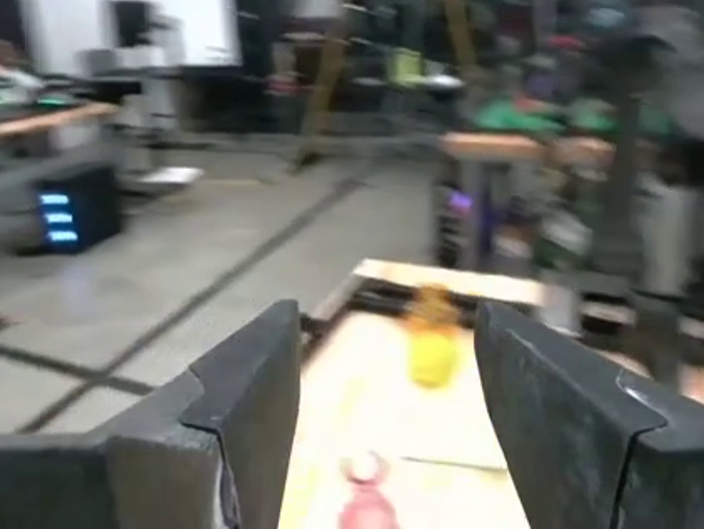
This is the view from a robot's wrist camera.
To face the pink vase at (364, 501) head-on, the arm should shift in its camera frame down.
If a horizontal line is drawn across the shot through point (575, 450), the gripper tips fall above it.
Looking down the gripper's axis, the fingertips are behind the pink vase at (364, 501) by 9.0 inches.
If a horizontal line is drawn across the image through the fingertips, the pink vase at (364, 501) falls below it.
